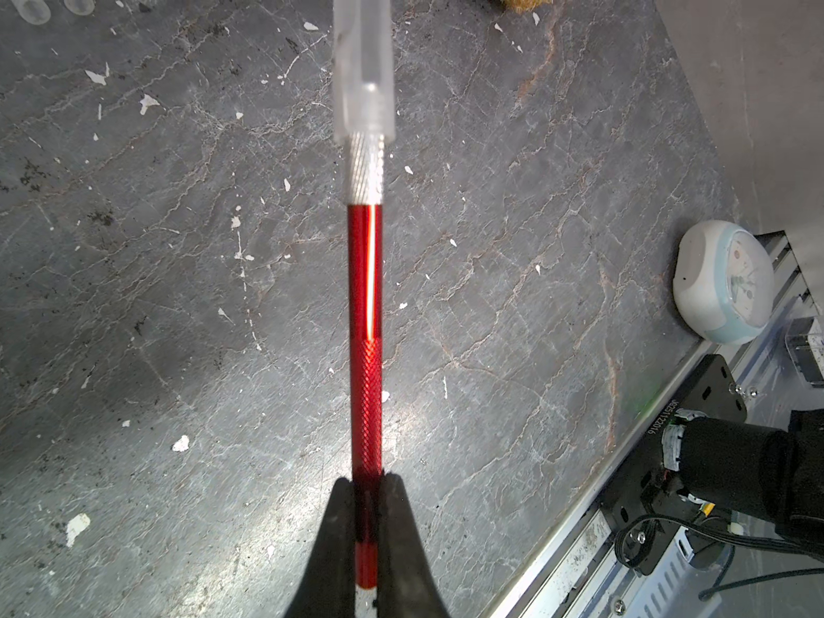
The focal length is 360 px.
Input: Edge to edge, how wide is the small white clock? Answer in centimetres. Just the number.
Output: 9.5
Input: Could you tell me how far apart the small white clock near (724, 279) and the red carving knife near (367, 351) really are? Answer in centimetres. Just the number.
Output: 38.7
